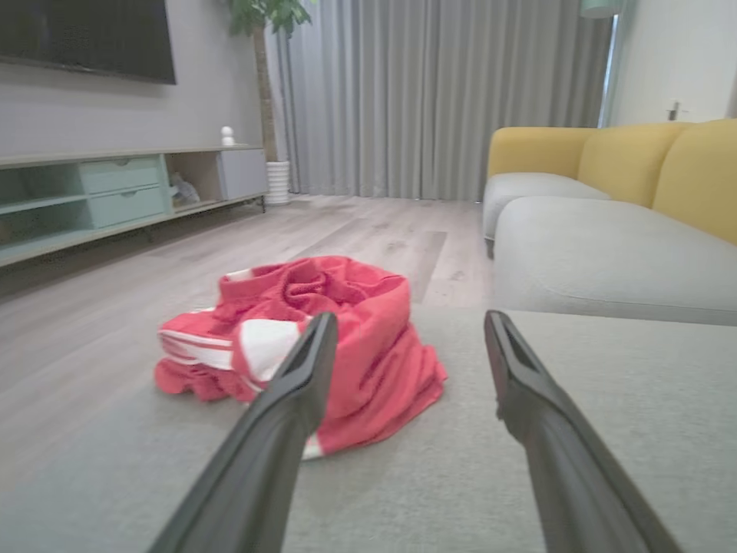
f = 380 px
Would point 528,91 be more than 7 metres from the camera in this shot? No.
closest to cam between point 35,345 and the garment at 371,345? garment at 371,345
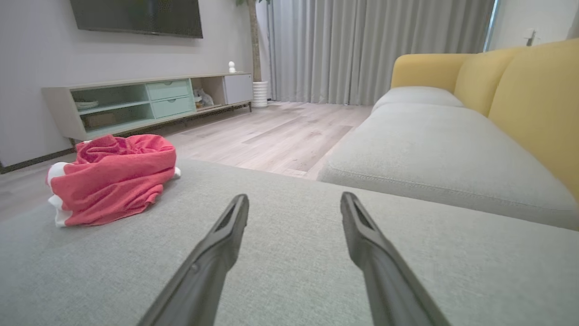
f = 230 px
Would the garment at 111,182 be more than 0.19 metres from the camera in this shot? Yes.
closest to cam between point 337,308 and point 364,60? point 337,308
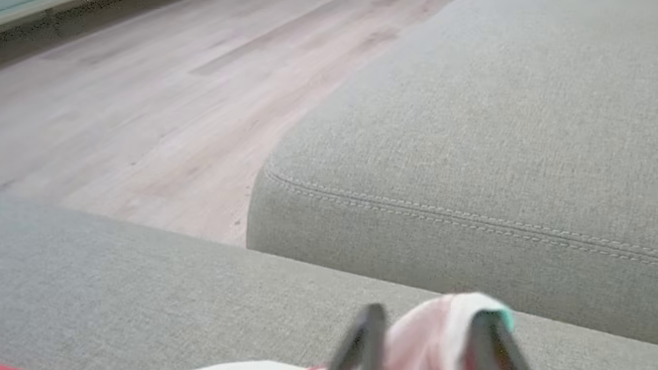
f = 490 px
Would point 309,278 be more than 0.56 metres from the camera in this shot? No.
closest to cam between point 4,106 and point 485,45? point 485,45
